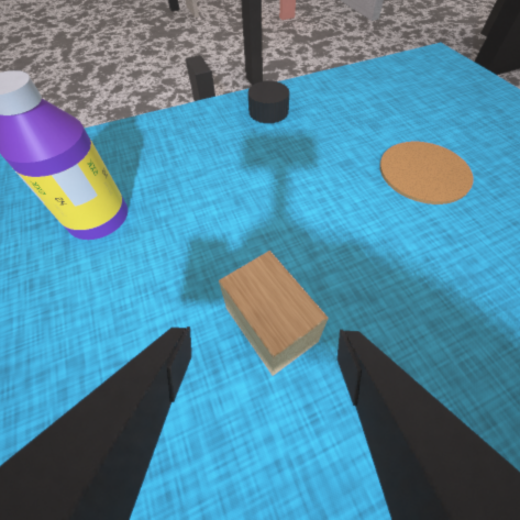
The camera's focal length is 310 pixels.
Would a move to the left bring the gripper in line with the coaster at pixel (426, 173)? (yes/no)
No
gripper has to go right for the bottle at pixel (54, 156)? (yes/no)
No
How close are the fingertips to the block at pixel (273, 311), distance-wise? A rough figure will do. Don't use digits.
Five centimetres
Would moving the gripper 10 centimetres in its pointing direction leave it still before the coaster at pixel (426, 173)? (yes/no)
Yes
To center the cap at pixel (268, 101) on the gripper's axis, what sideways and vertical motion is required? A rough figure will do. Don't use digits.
Right: zero centimetres, up: fifteen centimetres
